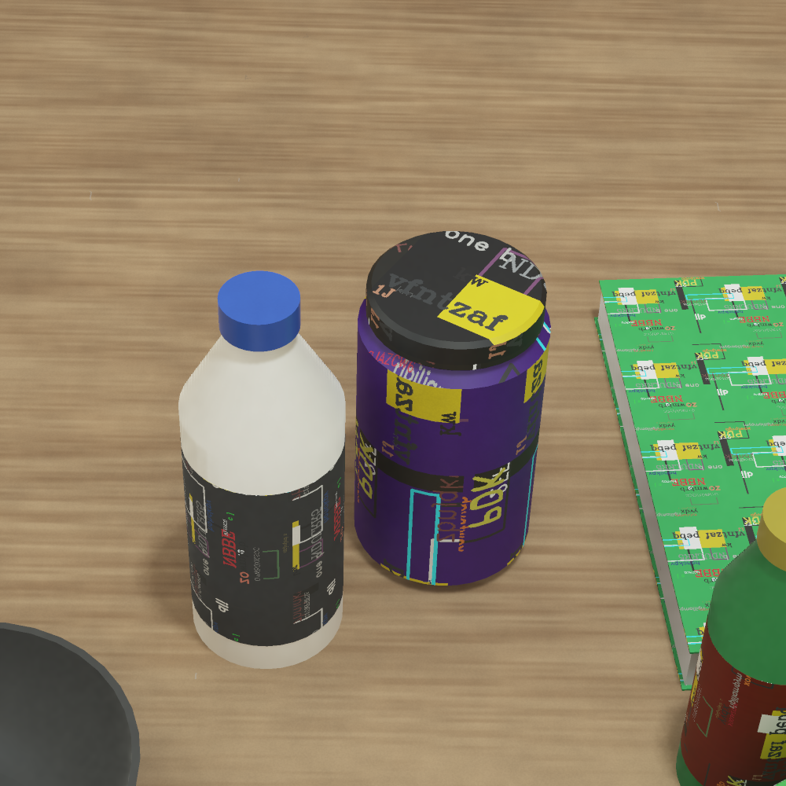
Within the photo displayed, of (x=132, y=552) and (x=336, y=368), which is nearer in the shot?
(x=132, y=552)

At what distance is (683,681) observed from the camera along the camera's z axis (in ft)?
2.583

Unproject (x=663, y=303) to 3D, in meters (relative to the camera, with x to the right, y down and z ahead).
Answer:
(0.131, -0.043, 0.923)

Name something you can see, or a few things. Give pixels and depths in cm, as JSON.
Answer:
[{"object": "bottle", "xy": [264, 482], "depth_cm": 71.1}]

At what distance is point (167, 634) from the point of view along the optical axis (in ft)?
2.623

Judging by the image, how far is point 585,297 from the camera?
3.163ft

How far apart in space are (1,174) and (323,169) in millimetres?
173

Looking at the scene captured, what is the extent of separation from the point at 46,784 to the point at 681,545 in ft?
0.920

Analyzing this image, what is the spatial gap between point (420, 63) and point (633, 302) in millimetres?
260

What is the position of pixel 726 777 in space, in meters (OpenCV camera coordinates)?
(0.126, 0.146, 0.721)

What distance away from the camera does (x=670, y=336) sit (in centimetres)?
90.6

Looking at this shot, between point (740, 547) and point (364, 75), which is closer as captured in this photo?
point (740, 547)

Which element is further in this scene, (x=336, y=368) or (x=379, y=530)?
(x=336, y=368)

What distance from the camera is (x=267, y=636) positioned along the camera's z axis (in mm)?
773

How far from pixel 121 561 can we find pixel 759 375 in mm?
306

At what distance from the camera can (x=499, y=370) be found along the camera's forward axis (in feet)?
2.423

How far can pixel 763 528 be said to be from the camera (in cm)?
65.3

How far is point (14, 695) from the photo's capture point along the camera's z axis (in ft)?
2.462
